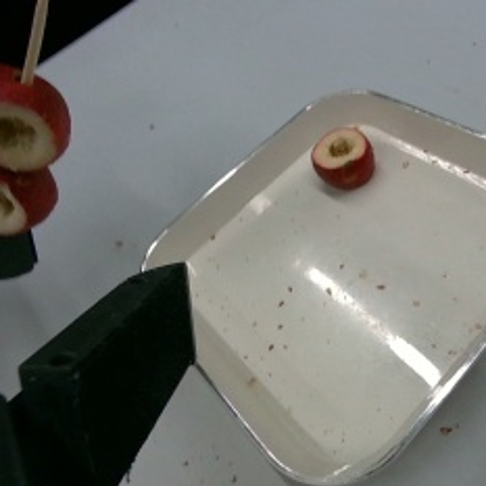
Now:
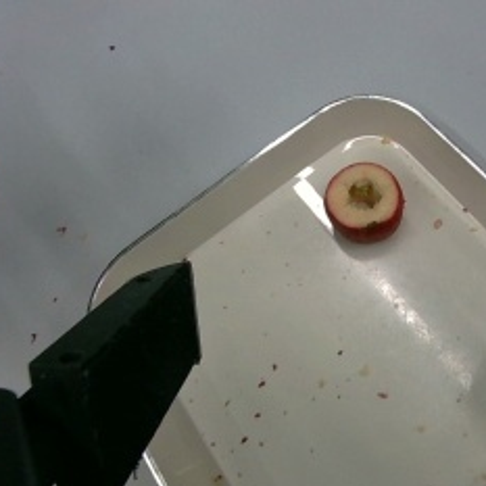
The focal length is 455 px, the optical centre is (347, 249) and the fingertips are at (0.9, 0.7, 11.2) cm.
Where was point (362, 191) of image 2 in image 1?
[339, 147]
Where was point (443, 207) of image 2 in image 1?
[407, 154]
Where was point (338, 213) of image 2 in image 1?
[322, 163]
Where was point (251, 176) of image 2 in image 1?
[255, 167]
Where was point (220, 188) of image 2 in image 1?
[233, 175]
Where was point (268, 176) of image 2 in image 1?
[269, 165]
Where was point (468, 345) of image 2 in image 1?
[445, 237]
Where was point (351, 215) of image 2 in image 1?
[331, 161]
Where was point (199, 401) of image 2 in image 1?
[231, 328]
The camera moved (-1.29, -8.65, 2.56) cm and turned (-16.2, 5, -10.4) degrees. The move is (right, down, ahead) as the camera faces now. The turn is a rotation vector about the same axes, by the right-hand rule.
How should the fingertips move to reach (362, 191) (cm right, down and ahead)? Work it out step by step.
Match in image 1: (339, 147)
Lens distortion: small
Without the rotation = (339, 147) rotated by (16.2, -5, 10.4) degrees = (329, -5)
Parallax in y = -5 − 191 = -196 px
Pixels from centre = -5 − 249 = -254 px
Depth = (focal length × move down − pixels from centre × move ahead) / parallax = (455 × (-8.65) − (-254) × 2.56) / (-196) = (-3935.75 − (-650.24)) / (-196) = -3285.51 / (-196) = 16.8 cm
Right of the camera = (x − centre x) × depth / focal length = (362 − 347) × 16.8 / 455 = 0.6 cm
Down from the camera = (y − centre y) × depth / focal length = (191 − 249) × 16.8 / 455 = -2.1 cm
Offset = (right, down, depth) − fingertips = (0.6, -2.1, 16.8) − (0.9, 0.7, 11.2) = (-0.3, -2.8, 5.6) cm
Between the fingers? no
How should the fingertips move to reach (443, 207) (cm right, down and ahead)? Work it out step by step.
Match in image 1: (407, 154)
Lens distortion: small
Without the rotation = (407, 154) rotated by (16.2, -5, 10.4) degrees = (401, 20)
Parallax in y = 20 − 207 = -187 px
Pixels from centre = 20 − 249 = -229 px
Depth = (focal length × move down − pixels from centre × move ahead) / parallax = (455 × (-8.65) − (-229) × 2.56) / (-187) = (-3935.75 − (-586.24)) / (-187) = -3349.51 / (-187) = 17.9 cm
Right of the camera = (x − centre x) × depth / focal length = (443 − 347) × 17.9 / 455 = 3.8 cm
Down from the camera = (y − centre y) × depth / focal length = (207 − 249) × 17.9 / 455 = -1.7 cm
Offset = (right, down, depth) − fingertips = (3.8, -1.7, 17.9) − (0.9, 0.7, 11.2) = (2.9, -2.4, 6.7) cm
Between the fingers? no
